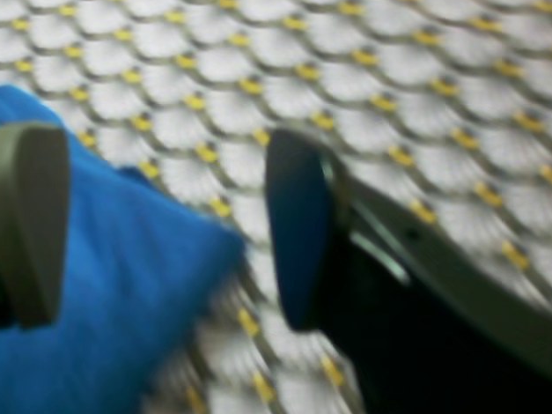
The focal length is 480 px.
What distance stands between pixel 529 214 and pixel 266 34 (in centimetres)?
13.9

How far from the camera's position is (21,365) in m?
0.184

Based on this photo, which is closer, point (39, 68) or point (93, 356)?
point (93, 356)

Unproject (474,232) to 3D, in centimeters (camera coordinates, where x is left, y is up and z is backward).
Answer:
(-7.9, -1.1, -22.3)

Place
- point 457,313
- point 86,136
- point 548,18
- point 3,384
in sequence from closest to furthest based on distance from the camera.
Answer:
point 457,313 < point 3,384 < point 86,136 < point 548,18

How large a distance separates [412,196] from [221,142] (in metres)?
0.086

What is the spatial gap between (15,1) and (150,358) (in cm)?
20.6

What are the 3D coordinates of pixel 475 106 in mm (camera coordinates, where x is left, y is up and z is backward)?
(-85, 45, -239)

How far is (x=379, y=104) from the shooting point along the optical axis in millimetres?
236

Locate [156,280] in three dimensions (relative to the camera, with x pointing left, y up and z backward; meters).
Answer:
(0.051, -0.032, -0.201)

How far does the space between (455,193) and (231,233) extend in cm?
9.7

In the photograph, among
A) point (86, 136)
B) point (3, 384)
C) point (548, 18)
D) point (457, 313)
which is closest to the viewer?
point (457, 313)

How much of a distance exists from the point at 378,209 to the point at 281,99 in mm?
155

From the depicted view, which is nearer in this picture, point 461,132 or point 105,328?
point 105,328

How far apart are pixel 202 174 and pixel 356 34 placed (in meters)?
0.102

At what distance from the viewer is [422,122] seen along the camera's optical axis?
235mm

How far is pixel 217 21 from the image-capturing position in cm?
24.3

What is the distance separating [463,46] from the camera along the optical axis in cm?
24.7

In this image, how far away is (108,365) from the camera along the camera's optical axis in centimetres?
18.9

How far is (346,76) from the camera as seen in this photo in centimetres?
23.9

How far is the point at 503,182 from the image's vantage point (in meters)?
0.230

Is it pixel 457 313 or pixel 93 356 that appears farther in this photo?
pixel 93 356

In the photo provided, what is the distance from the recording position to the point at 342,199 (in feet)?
0.286
